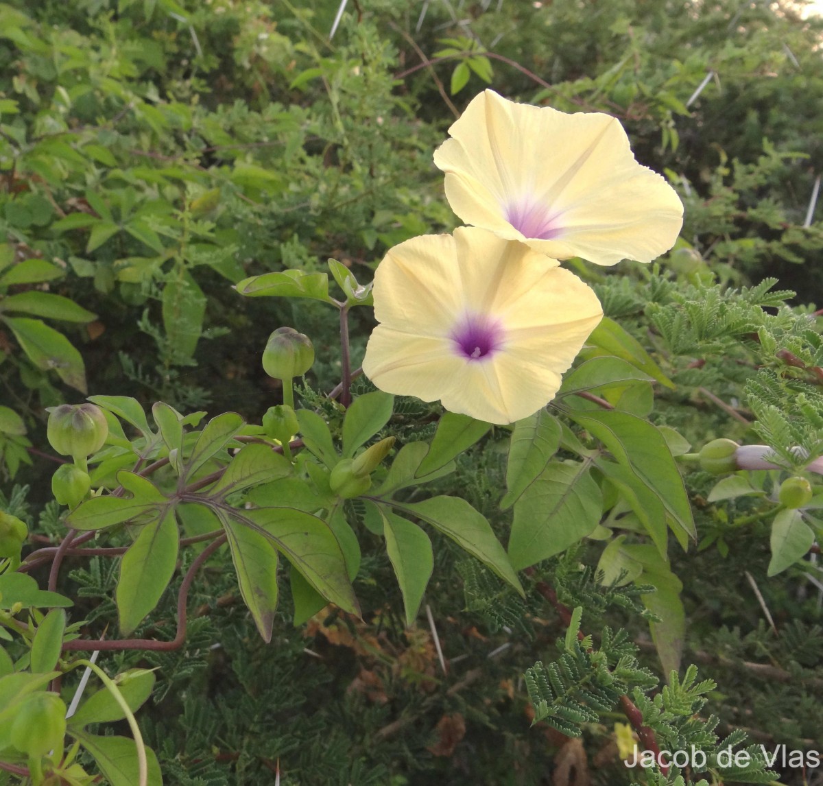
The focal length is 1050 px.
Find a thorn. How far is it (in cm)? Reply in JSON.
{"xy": [435, 638], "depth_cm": 36.2}
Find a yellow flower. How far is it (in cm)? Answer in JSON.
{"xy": [555, 184], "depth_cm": 27.5}
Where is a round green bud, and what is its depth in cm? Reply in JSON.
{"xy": [40, 724], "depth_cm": 22.6}
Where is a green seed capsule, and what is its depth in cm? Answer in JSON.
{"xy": [77, 429], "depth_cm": 27.5}
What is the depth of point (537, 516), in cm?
27.2
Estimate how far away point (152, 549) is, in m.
0.259
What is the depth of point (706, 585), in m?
0.386
